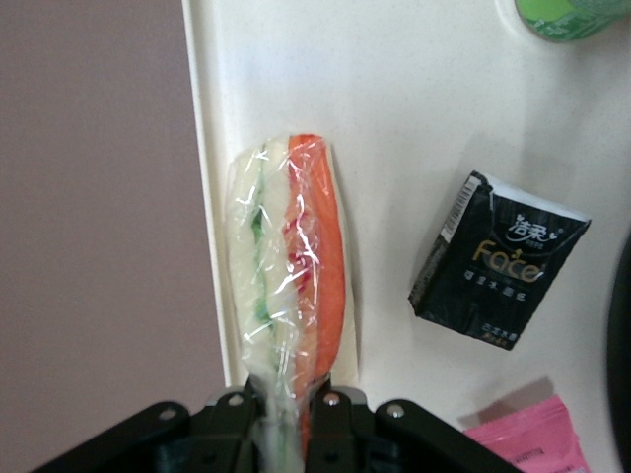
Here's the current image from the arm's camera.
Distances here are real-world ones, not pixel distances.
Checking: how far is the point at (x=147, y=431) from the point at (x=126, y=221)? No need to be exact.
13 cm

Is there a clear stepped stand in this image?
no

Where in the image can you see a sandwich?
(x=285, y=267)

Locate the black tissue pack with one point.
(x=498, y=260)

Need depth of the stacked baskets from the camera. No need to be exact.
not in the image

